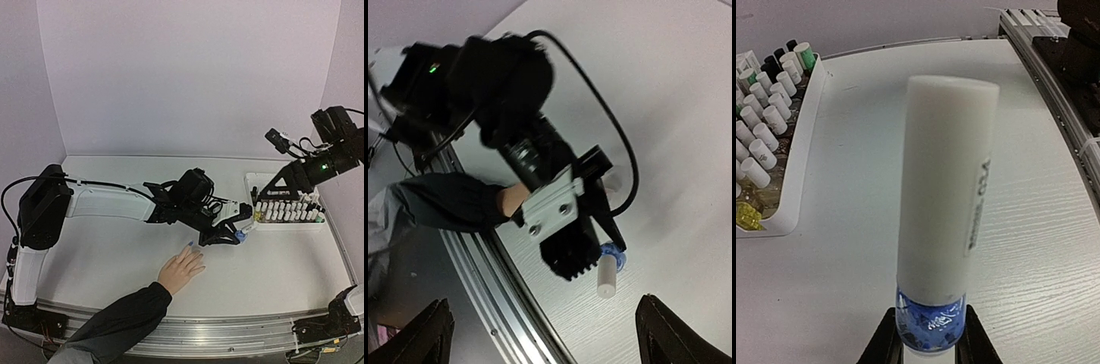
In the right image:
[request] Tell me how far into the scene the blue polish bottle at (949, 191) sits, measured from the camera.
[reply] 42 millimetres
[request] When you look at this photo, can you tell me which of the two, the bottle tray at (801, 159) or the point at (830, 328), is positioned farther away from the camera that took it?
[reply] The bottle tray at (801, 159)
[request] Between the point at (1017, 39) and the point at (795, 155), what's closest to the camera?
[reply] The point at (795, 155)
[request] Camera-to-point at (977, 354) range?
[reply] 60 millimetres
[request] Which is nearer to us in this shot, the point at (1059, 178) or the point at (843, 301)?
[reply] The point at (843, 301)
